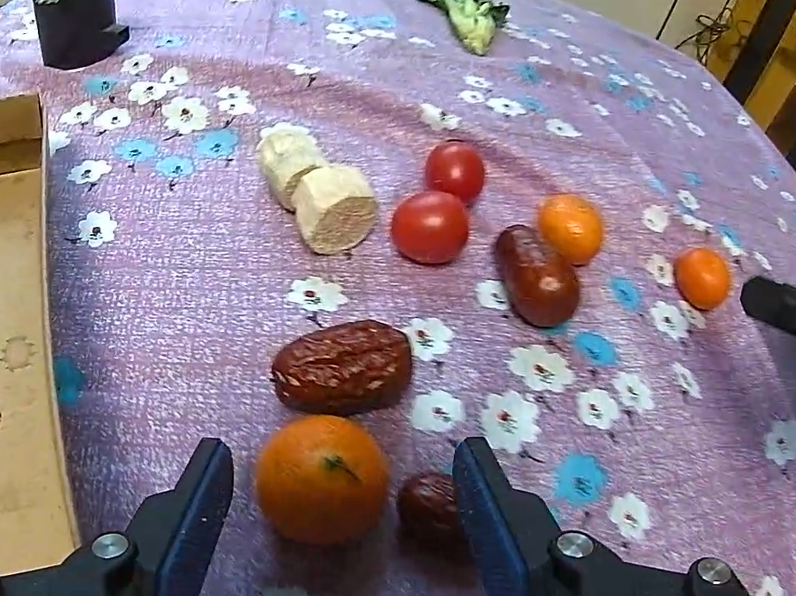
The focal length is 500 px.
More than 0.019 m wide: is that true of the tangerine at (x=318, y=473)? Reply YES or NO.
YES
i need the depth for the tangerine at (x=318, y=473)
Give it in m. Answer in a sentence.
The z-distance from the camera to the tangerine at (x=318, y=473) is 0.119 m.
